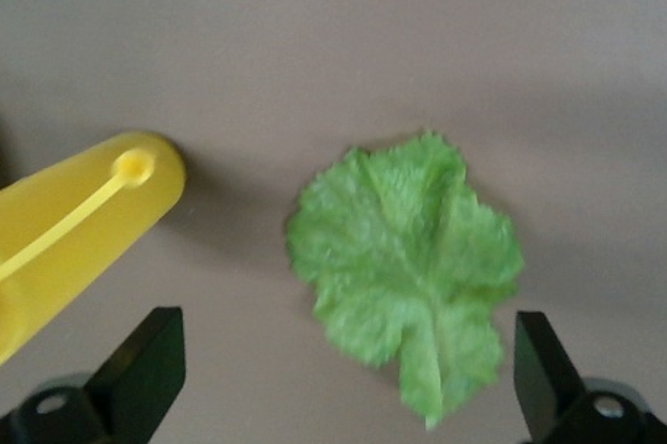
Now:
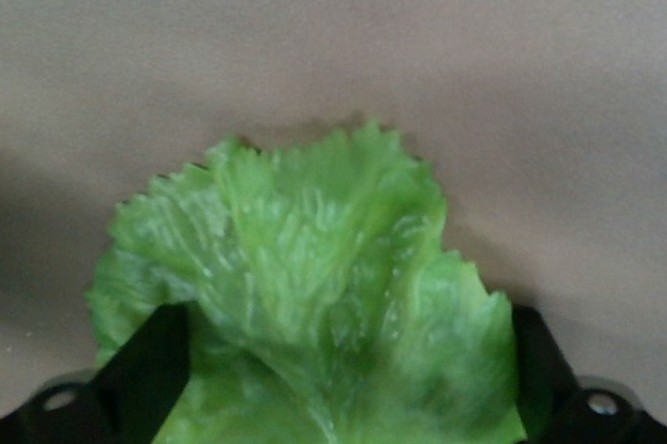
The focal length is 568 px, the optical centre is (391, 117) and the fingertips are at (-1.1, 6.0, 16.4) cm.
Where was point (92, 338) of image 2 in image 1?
[288, 257]
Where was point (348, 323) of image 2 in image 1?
[424, 222]
